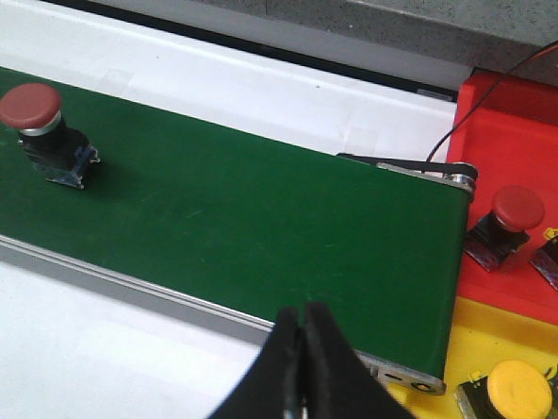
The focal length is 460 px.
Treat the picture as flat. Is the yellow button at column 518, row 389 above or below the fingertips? Below.
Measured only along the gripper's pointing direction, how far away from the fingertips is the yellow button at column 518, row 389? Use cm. 13.0 centimetres.
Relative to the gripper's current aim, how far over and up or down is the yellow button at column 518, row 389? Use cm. 12.8 centimetres right and 12.5 centimetres down.
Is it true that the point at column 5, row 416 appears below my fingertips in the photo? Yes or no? Yes.
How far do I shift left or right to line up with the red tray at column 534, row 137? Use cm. 23.5 centimetres right.
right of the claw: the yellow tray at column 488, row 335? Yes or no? Yes.
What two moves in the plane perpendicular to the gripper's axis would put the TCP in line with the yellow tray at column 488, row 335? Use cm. 14.6 centimetres right and 14.8 centimetres down.
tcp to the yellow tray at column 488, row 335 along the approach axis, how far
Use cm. 21.8 centimetres.
